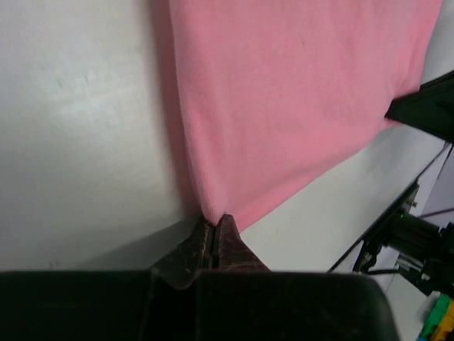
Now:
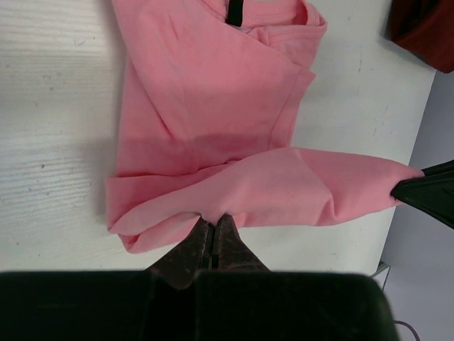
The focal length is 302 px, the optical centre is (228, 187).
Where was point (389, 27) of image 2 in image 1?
out of view
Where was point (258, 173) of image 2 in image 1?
moved
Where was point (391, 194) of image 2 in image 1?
moved
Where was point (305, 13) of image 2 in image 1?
out of view
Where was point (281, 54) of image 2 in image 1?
out of view
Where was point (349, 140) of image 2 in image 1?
out of view
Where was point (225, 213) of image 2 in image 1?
on the gripper
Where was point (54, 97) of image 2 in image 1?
out of view
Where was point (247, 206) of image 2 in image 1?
moved
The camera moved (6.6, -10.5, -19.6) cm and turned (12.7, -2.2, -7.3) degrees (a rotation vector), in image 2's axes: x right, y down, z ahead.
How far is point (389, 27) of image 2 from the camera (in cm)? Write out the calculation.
Match in image 1: out of view, so can't triangulate
Estimated depth ≈ 42.1 cm
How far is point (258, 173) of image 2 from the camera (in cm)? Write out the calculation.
Match in image 1: it moved, so can't triangulate
Estimated depth ≈ 17.2 cm
